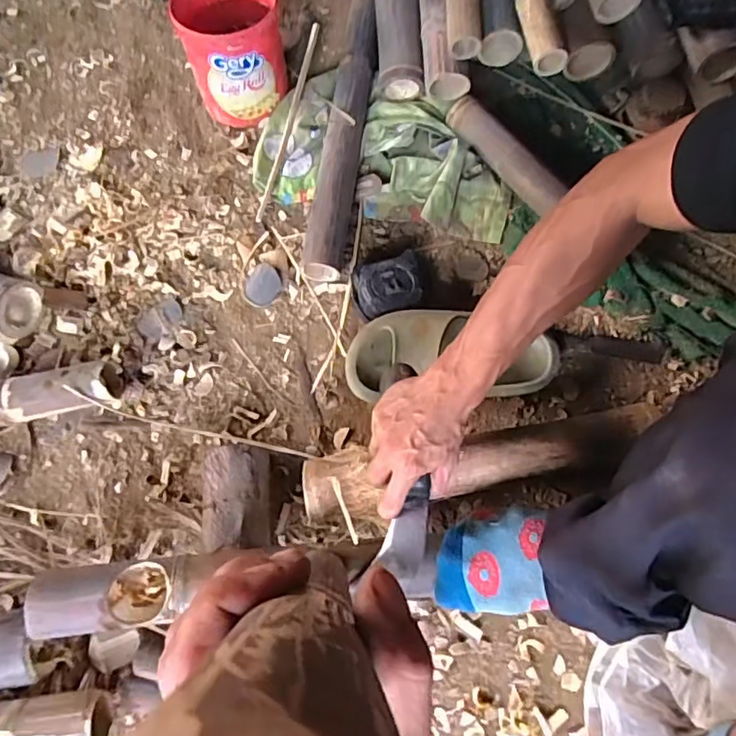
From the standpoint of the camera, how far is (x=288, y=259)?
2.429 feet

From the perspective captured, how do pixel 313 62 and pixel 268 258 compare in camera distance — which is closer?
pixel 268 258

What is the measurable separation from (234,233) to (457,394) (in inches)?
16.60

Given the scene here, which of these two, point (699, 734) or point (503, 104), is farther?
point (503, 104)

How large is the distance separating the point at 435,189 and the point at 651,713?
62.7 centimetres

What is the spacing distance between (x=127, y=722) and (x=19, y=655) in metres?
0.13

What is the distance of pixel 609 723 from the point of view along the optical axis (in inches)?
22.01

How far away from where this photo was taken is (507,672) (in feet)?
1.96

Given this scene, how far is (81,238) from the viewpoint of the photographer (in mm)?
763

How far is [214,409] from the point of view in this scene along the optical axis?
70.2 cm

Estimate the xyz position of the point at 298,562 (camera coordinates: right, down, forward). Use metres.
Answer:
(-0.026, 0.073, 0.220)

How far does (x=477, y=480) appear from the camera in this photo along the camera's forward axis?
1.970 feet

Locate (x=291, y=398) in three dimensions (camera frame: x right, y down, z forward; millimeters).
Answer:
(-95, 36, 706)

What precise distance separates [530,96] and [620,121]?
136 millimetres

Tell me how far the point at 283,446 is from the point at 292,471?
0.03m

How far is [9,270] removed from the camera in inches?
30.35

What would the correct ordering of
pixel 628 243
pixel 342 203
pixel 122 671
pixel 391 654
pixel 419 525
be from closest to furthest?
1. pixel 391 654
2. pixel 628 243
3. pixel 419 525
4. pixel 122 671
5. pixel 342 203

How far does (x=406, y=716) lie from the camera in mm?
181

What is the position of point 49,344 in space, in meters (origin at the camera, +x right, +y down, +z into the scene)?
(-0.404, -0.032, 0.719)

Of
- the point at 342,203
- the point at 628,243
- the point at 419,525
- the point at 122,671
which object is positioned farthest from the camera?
the point at 342,203

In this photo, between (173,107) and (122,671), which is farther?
(173,107)

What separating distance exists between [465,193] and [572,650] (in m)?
0.56

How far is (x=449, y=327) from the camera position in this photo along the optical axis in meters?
0.65
